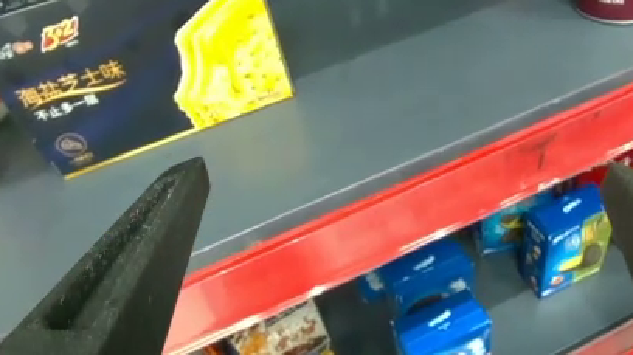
[request] What's the distance to the navy box near column 123, row 68 from the camera position (centimetres)? Format: JSON
[reply] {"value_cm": 30.8}
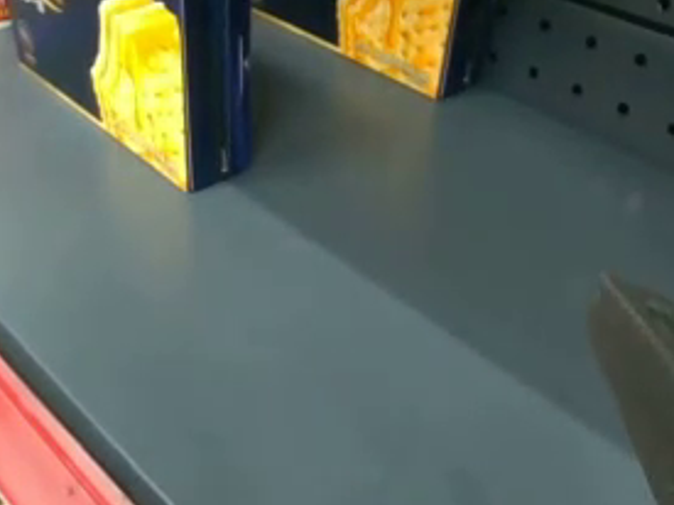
[request] What's the distance to the spot at pixel column 314, row 62 from the camera position (centimetres)? Format: JSON
[reply] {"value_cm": 47.6}
